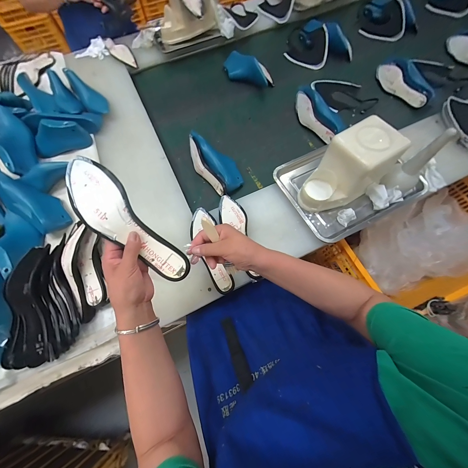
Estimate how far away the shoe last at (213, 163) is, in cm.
70.1
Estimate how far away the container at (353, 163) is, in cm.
55.6
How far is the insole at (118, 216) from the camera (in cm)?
32.7
